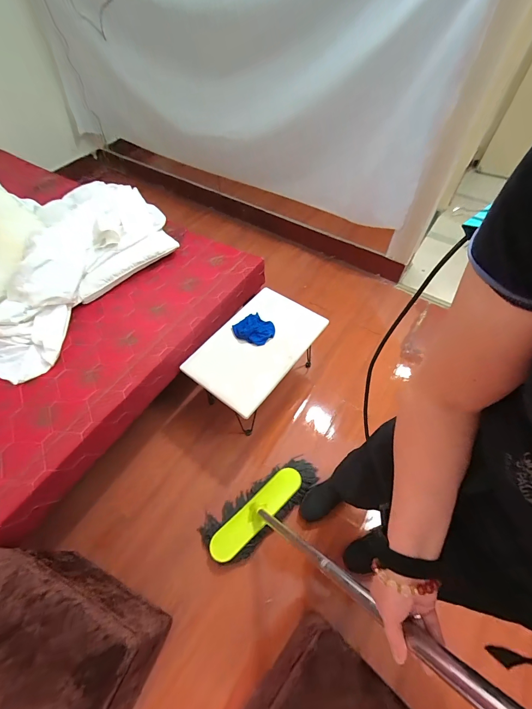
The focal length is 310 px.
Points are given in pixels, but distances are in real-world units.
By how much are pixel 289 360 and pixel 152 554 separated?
785 mm

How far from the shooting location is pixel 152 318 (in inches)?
41.34

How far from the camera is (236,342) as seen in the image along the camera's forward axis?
1.091 meters

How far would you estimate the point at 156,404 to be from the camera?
4.039ft

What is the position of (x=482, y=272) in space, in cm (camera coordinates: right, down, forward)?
(15.8, -6.0, 22.5)

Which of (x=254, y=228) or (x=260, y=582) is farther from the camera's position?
(x=254, y=228)

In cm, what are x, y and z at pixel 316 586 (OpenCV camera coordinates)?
(17.2, 79.3, 105.1)

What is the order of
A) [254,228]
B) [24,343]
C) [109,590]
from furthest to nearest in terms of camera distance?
[254,228] → [24,343] → [109,590]

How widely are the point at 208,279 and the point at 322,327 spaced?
0.459m

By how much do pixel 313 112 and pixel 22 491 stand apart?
58.34 inches

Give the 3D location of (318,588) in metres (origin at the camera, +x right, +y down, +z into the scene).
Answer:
(0.179, 0.797, 1.047)

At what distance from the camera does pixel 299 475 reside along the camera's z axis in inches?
43.24

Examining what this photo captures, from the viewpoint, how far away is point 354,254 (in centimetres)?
167.6

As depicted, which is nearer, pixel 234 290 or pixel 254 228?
pixel 234 290

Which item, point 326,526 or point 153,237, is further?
point 153,237

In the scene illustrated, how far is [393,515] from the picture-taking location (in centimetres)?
35.8

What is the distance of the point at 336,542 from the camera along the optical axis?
1.028 meters

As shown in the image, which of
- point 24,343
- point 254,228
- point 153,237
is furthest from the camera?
point 254,228

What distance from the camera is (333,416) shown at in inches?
50.26

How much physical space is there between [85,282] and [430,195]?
1377 mm

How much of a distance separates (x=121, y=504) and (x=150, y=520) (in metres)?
0.119

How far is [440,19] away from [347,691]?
1.601 metres

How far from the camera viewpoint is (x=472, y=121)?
40.80 inches
